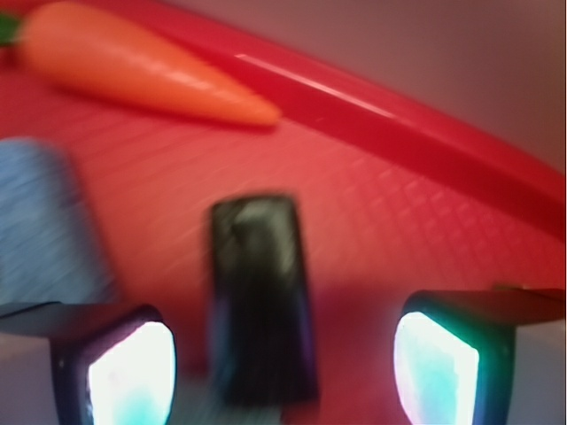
Is the surface at 137,195 in excess of 4.9 centimeters from the lens? Answer: yes
How far is the surface at 454,208 from the surface at 564,240 in cm? A rough figure will do. Answer: 7 centimeters
Depth to the surface at 395,158, please. Measure in cm. A rough figure will do. Answer: 12 centimeters
Who's closer to the camera, the surface at 147,189 or the surface at 564,240? Answer: the surface at 147,189
Less than 20 centimeters between the lens and the surface at 454,208? Answer: yes
What's the distance to the surface at 284,127 from the camera position in cm? A rough figure will do. Answer: 11 centimeters
At what distance from the camera does the surface at 423,198 appear in cm? A rough figure will do. Answer: 12 centimeters
